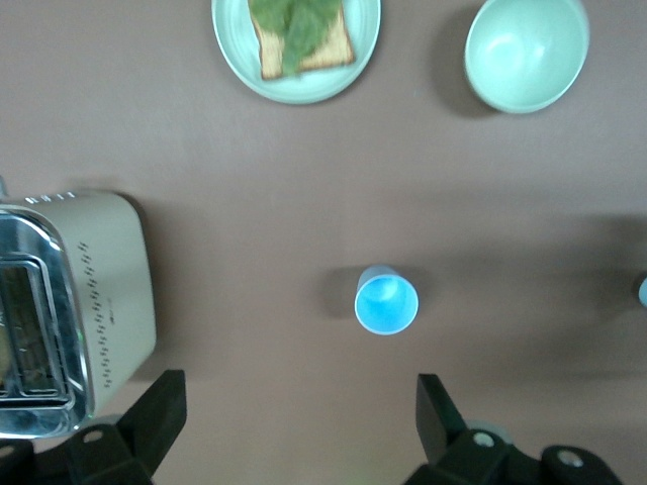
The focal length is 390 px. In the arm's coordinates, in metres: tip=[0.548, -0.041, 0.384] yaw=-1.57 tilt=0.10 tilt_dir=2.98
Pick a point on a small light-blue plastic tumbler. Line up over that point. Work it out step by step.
Small light-blue plastic tumbler: pixel (386, 302)
Where the gripper would land: (323, 240)
Gap right in the image ≈ 0.087 m
Gap up in the image ≈ -0.089 m
Image right, in the arm's axes = (cos(yaw), sin(yaw)) = (cos(-1.57), sin(-1.57)) = (0.001, -1.000)
Image up, in the arm's axes = (-sin(yaw), cos(yaw)) = (1.000, 0.001)
Move = gap right · image right + gap up · image up = 0.087 · (0.001, -1.000) + (-0.089) · (1.000, 0.001) = (-0.089, -0.087) m
New position = tip + move = (0.548, -0.041) + (-0.089, -0.087) = (0.459, -0.128) m
Distance to move = √((-0.089)² + (-0.087)²) = 0.124 m
Already lined up (within 0.02 m)? 0.124 ≥ 0.02, so no
